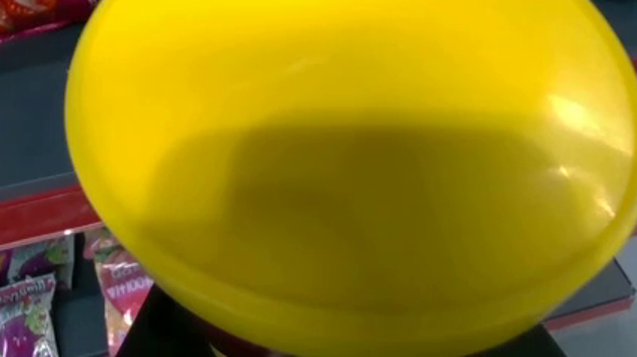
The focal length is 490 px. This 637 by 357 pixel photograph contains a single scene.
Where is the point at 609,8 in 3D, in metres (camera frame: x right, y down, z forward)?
(0.252, -0.147, 0.454)

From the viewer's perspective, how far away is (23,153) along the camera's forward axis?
37.0 centimetres

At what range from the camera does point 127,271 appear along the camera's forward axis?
70.8 cm

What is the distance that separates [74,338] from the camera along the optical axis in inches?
27.28

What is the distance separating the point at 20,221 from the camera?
353 millimetres

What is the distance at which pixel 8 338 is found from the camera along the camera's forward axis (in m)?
0.667

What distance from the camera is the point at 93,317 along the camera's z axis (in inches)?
27.97

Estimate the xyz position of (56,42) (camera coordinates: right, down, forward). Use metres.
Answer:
(-0.245, -0.127, 0.449)

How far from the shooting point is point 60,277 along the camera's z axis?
729 millimetres

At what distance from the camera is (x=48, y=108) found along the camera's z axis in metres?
0.397

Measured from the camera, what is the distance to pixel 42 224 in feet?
1.173

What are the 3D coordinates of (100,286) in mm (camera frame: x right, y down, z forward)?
(-327, 162, 708)
